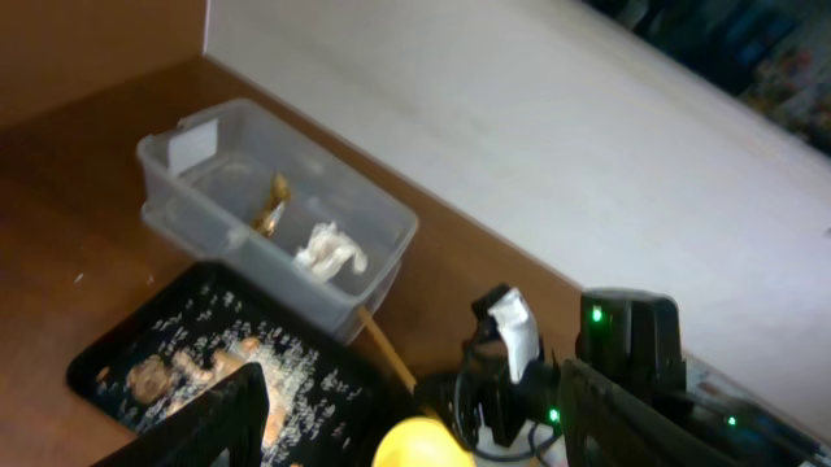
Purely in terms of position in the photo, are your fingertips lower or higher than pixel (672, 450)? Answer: In the photo, the fingertips appear higher than pixel (672, 450).
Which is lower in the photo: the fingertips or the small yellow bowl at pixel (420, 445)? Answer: The small yellow bowl at pixel (420, 445) is lower in the photo.
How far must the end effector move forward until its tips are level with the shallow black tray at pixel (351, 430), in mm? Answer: Looks like 256 millimeters.
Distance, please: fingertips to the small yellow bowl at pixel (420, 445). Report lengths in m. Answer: The fingertips are 0.401 meters from the small yellow bowl at pixel (420, 445).
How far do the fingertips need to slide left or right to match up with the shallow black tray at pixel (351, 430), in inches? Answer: For the shallow black tray at pixel (351, 430): 2.9 inches to the left.
